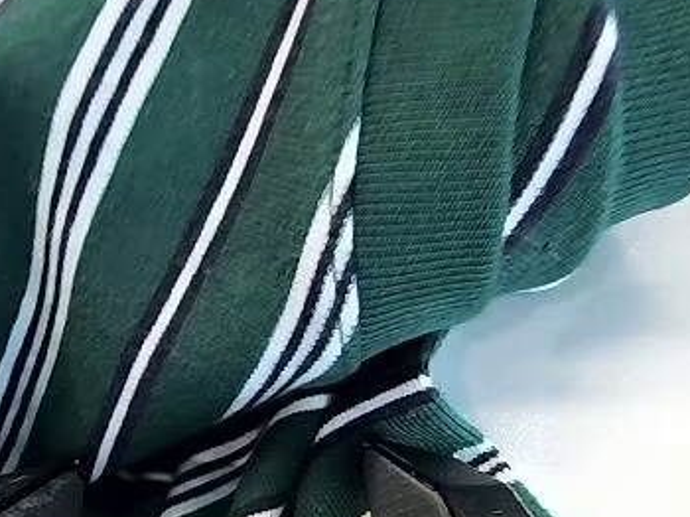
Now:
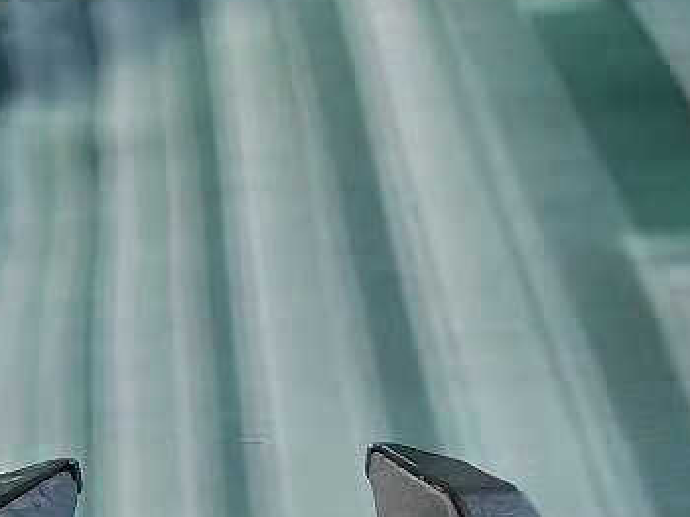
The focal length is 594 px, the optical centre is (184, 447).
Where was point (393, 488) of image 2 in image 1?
on the gripper
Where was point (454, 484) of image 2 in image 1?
on the gripper
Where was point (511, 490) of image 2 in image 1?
on the gripper
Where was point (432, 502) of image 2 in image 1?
on the gripper
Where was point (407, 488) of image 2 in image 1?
on the gripper
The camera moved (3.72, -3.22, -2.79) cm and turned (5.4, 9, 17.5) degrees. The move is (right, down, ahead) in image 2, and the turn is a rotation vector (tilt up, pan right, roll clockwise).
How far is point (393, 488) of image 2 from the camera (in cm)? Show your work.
In image 1: it moves with the camera, so can't triangulate
Estimated depth ~ 8.9 cm
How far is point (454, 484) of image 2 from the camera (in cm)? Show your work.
In image 1: it moves with the camera, so can't triangulate
Estimated depth ~ 7.4 cm
